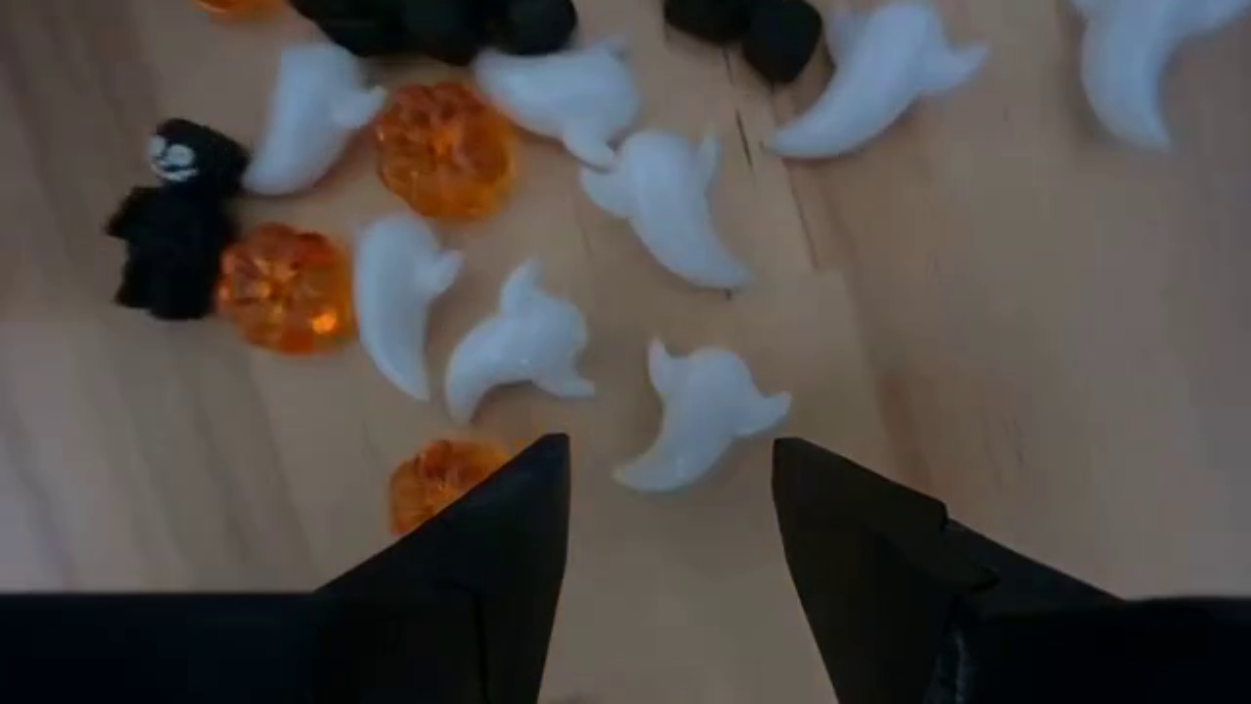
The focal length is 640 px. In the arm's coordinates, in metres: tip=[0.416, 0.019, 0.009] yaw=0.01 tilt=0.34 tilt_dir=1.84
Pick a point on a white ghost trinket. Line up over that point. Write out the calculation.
White ghost trinket: pixel (718, 411)
Where the gripper would land: (688, 460)
Error right in the picture ≈ 0.006 m
Error up in the picture ≈ 0.009 m
Picture right, in the arm's axes = (cos(yaw), sin(yaw)) = (cos(0.01), sin(0.01)) = (1.000, 0.010)
Picture up, in the arm's axes = (-sin(yaw), cos(yaw)) = (-0.010, 1.000)
Move = error right · picture right + error up · picture up = 0.006 · (1.000, 0.010) + 0.009 · (-0.010, 1.000) = (0.006, 0.009) m
Target = tip + move = (0.416, 0.019) + (0.006, 0.009) = (0.422, 0.028) m
Distance to move = √(0.006² + 0.009²) = 0.011 m
Lined up before moving (within 0.02 m)? 0.011 < 0.02, so yes
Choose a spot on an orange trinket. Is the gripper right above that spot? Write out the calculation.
Orange trinket: pixel (436, 478)
Where the gripper would land: (688, 460)
Error right in the picture ≈ -0.046 m
Error up in the picture ≈ -0.004 m
Picture right, in the arm's axes = (cos(yaw), sin(yaw)) = (cos(0.01), sin(0.01)) = (1.000, 0.010)
Picture up, in the arm's axes = (-sin(yaw), cos(yaw)) = (-0.010, 1.000)
Move = error right · picture right + error up · picture up = -0.046 · (1.000, 0.010) + (-0.004) · (-0.010, 1.000) = (-0.046, -0.004) m
Target = tip + move = (0.416, 0.019) + (-0.046, -0.004) = (0.370, 0.015) m
Distance to move = √((-0.046)² + (-0.004)²) = 0.046 m
Lined up (within 0.02 m)? 0.046 ≥ 0.02, so no
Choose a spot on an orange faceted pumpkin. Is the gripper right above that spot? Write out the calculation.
Orange faceted pumpkin: pixel (444, 137)
Where the gripper would land: (688, 460)
Error right in the picture ≈ -0.041 m
Error up in the picture ≈ 0.057 m
Picture right, in the arm's axes = (cos(yaw), sin(yaw)) = (cos(0.01), sin(0.01)) = (1.000, 0.010)
Picture up, in the arm's axes = (-sin(yaw), cos(yaw)) = (-0.010, 1.000)
Move = error right · picture right + error up · picture up = -0.041 · (1.000, 0.010) + 0.057 · (-0.010, 1.000) = (-0.042, 0.057) m
Target = tip + move = (0.416, 0.019) + (-0.042, 0.057) = (0.374, 0.076) m
Distance to move = √((-0.042)² + 0.057²) = 0.071 m
Lined up (within 0.02 m)? 0.071 ≥ 0.02, so no
